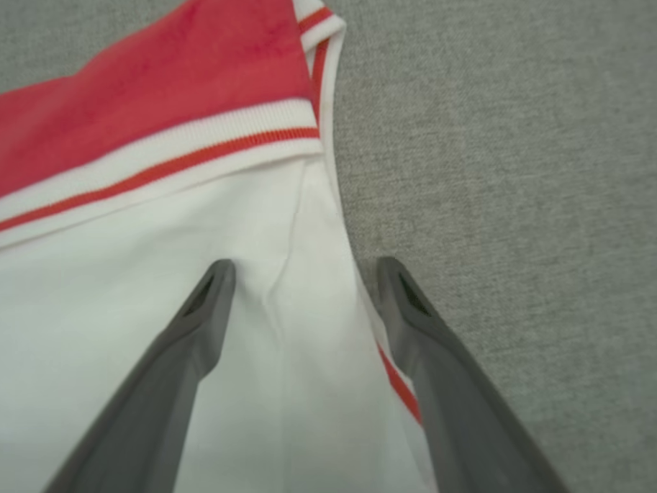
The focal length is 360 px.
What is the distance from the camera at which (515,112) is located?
0.11m

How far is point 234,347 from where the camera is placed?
10.4 centimetres

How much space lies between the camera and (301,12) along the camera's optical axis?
0.11m

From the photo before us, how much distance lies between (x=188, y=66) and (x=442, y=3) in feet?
0.29

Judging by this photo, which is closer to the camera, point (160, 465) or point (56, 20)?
point (160, 465)

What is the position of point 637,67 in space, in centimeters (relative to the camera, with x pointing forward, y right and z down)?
(11.8, 9.8, -5.7)

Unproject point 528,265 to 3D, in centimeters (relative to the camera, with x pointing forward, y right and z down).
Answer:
(10.7, 5.7, 0.6)

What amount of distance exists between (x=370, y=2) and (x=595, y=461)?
15.5cm

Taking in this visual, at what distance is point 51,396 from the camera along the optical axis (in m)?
0.10

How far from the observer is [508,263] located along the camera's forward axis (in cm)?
10.7

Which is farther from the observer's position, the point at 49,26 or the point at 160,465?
the point at 49,26

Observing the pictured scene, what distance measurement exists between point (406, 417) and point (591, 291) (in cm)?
6.3

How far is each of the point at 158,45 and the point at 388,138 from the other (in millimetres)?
80

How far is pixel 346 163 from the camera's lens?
0.11m

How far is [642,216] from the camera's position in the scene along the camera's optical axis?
11.1 cm

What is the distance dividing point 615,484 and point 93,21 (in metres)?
0.22

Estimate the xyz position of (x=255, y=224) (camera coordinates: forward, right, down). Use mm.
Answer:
(107, -22, -7)

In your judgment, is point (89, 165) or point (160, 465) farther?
point (89, 165)

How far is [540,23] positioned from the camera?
0.393 feet

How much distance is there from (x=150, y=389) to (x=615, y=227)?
12.9cm

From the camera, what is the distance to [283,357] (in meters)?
0.10
